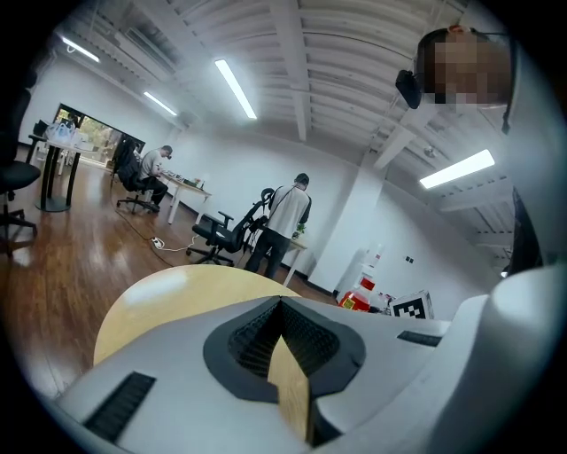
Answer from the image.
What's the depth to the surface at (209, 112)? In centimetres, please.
296.8 centimetres
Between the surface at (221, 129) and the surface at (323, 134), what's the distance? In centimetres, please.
263.7 centimetres
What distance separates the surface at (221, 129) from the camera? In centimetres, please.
297.3 centimetres
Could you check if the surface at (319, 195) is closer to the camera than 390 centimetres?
yes
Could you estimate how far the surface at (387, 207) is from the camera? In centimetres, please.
216.9 centimetres
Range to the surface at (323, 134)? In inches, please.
93.5 inches
